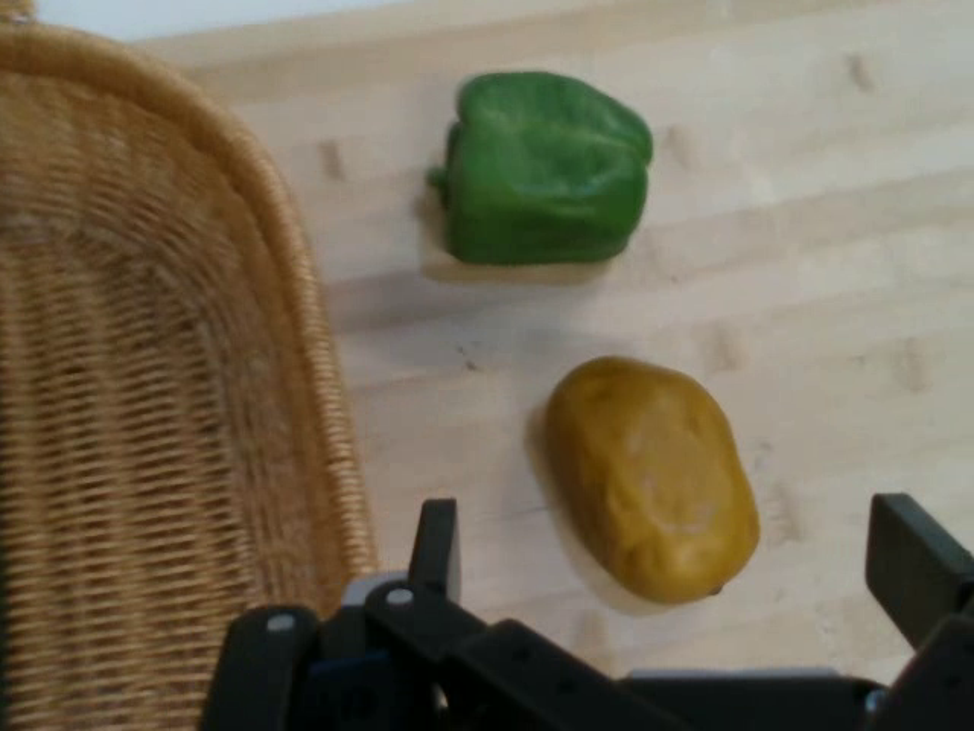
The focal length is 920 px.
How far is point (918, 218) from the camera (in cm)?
42.2
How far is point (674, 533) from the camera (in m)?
0.32
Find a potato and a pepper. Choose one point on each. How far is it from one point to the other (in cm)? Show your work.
Potato: pixel (650, 477), depth ≈ 32.1 cm
Pepper: pixel (544, 169), depth ≈ 34.6 cm
Gap in the image plane ≈ 11.8 cm
Depth gap = 34.6 - 32.1 = 2.5 cm
Distance = √(gap in the image plane² + depth gap²) = √(11.8² + 2.5²) = 12.1 cm
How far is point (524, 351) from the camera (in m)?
0.39
